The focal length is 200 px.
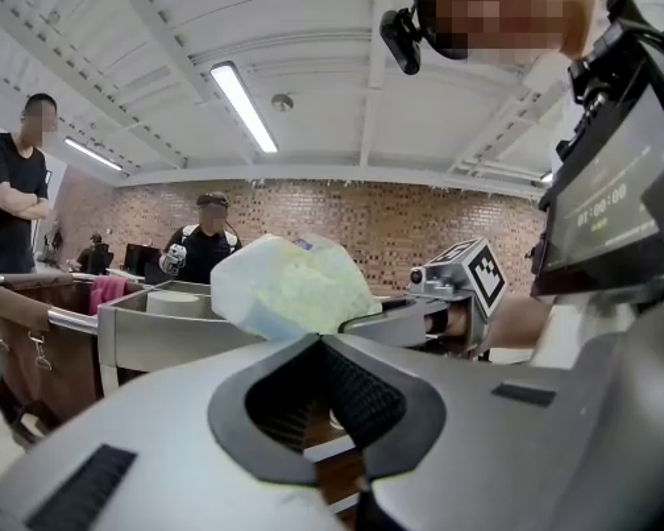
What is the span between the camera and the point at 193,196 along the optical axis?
2066 mm

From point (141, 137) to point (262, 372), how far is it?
2860mm

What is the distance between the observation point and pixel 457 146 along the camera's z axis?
1.817 m

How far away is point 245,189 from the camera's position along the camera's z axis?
216.1 cm

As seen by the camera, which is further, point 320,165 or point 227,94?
point 320,165

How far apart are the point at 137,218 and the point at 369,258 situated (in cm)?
320.5

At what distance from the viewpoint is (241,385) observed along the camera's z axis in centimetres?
5.8

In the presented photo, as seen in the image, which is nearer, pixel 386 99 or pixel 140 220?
pixel 386 99

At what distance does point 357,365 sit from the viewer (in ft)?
0.266

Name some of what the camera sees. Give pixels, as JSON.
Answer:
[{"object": "bag", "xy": [291, 286]}]

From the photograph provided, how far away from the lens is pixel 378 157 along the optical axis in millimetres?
2183

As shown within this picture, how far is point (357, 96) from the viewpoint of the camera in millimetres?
1319

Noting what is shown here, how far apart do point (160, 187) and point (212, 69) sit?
7.027 ft

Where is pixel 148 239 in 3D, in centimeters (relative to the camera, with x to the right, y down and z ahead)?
(-244.4, -28.3, 198.7)

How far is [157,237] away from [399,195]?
10.365 feet

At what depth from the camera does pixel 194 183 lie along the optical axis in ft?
6.797

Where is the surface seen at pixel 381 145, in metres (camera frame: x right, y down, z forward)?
(0.588, -1.323, 1.979)

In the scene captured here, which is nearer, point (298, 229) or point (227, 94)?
point (227, 94)
